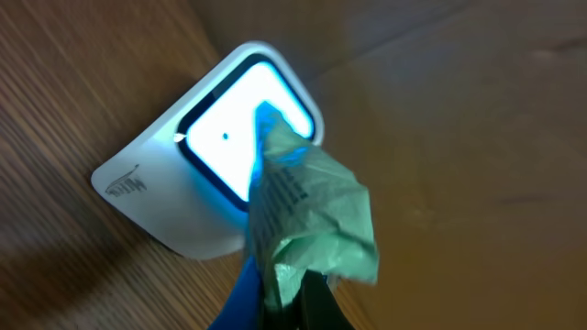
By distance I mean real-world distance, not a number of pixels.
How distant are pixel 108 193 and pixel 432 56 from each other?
0.725 ft

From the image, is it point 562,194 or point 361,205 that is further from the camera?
point 562,194

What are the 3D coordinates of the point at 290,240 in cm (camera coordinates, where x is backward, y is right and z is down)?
(-7.7, 0.0, 2.0)

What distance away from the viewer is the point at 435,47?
0.20 m

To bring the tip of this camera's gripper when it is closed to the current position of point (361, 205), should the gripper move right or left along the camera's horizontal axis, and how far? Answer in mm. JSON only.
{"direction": "right", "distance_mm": 20}

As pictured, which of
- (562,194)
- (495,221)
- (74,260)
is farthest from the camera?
(495,221)

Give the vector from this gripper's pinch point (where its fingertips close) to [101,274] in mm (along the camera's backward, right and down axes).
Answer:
(-81, -113, 31)

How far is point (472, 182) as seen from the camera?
0.23 meters

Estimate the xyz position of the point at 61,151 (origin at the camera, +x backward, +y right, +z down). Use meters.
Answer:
(-0.175, -0.136, -0.007)

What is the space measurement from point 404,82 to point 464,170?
8.1 centimetres

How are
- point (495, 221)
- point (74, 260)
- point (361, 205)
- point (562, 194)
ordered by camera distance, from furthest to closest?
1. point (495, 221)
2. point (562, 194)
3. point (74, 260)
4. point (361, 205)

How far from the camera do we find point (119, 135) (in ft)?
0.66

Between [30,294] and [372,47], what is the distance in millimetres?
255

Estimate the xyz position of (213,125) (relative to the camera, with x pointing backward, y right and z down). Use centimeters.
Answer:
(-17.6, -4.6, -2.3)

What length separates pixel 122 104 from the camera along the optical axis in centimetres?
20.8

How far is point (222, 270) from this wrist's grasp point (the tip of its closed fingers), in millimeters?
158

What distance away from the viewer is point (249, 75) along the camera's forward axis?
0.19m

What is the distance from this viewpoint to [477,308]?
0.921ft

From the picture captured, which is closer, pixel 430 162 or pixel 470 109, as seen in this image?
pixel 470 109

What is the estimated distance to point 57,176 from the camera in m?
0.17

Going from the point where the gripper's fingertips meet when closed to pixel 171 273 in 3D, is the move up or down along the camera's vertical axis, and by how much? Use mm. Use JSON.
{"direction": "down", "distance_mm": 41}

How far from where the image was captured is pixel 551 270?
0.746ft

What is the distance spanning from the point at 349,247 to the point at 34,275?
170 mm

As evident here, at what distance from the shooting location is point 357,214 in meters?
0.08

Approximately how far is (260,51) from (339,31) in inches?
2.86

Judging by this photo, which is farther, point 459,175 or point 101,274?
point 459,175

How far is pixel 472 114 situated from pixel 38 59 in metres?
0.28
